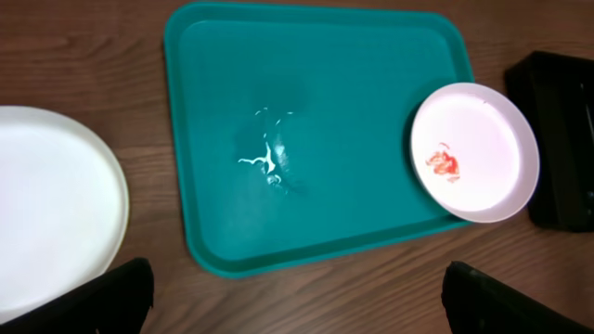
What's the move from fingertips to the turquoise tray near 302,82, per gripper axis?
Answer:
right: 0.5 cm, up: 0.4 cm, forward: 30.7 cm
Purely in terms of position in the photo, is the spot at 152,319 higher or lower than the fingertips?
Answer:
lower
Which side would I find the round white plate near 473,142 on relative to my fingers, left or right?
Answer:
right
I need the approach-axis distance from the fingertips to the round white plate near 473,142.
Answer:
31.9 cm
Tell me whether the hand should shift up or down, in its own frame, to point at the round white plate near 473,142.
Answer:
down
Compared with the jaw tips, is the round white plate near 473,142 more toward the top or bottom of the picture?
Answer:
top
